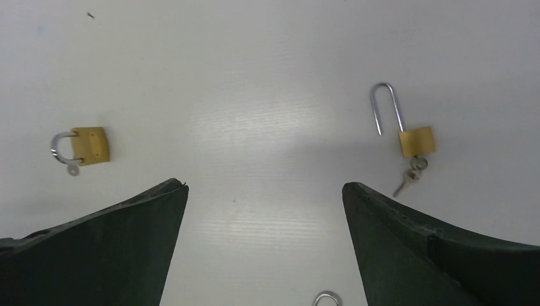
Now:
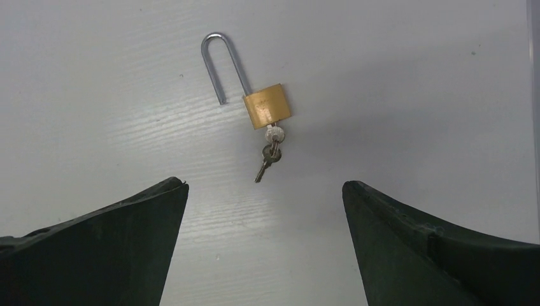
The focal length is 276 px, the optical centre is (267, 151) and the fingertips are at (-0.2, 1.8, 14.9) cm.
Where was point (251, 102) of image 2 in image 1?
[404, 137]
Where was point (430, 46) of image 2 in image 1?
out of view
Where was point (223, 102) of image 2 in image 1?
[381, 134]
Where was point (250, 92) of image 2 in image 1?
[404, 129]
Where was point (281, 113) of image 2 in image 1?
[427, 148]
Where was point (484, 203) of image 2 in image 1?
out of view
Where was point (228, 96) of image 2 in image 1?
[386, 130]
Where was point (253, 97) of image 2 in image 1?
[407, 133]
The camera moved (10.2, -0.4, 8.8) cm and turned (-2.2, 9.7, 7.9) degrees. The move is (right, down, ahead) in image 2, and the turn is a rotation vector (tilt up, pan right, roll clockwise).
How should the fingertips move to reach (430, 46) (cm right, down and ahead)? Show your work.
Same point in image 1: out of view, so can't triangulate
Estimated depth ≈ 20.9 cm
Right of the camera ≈ 12.5 cm
Down from the camera ≈ -8.1 cm
From the fingertips = (right, down, depth) - fingertips = (12.5, -8.1, 20.9) - (-0.2, 1.8, 14.9) = (12.7, -9.9, 6.0) cm
If I closed now, would that point be between the fingertips? no
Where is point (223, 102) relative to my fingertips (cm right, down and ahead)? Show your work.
Same point in image 1: (381, 134)
Lens distortion: small
Corrected for the turn = (381, 134) rotated by (2.2, -9.7, -7.9) degrees = (326, 113)
Shift in x = 326 - 223 = 103 px
Pixels from centre = 326 - 267 = 59 px
Depth = (focal length · move right - pixels from centre · move ahead) / shift = (276 · 10.2 - 59 · 8.8) / 103 = (2815.2 - 519.2) / 103 = 2296 / 103 = 22.3 cm
Right of the camera = (x - centre x) · depth / focal length = (223 - 267) · 22.3 / 276 = -3.6 cm
Down from the camera = (y - centre y) · depth / focal length = (102 - 151) · 22.3 / 276 = -4.0 cm
From the fingertips = (right, down, depth) - fingertips = (-3.6, -4.0, 22.3) - (-0.2, 1.8, 14.9) = (-3.4, -5.8, 7.4) cm
If I closed now, would that point be between the fingertips? no
